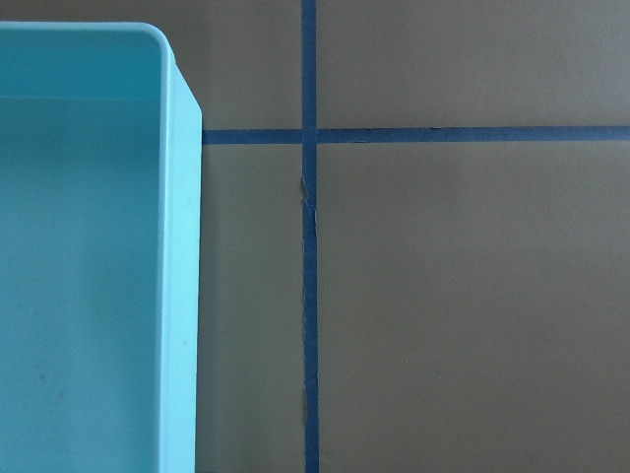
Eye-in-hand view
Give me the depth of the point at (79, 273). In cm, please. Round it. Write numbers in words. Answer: Thirty-two centimetres.
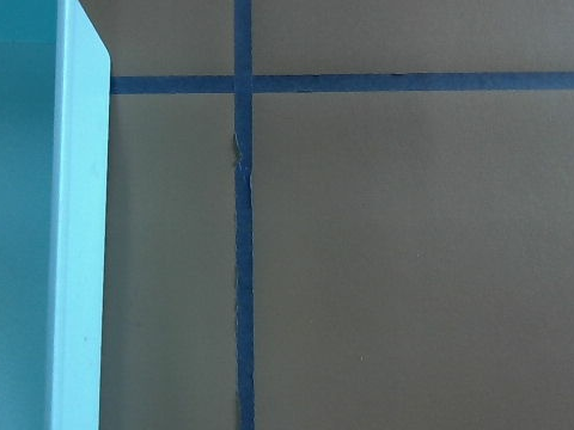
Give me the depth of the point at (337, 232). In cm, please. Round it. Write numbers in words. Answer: Thirty-three centimetres.
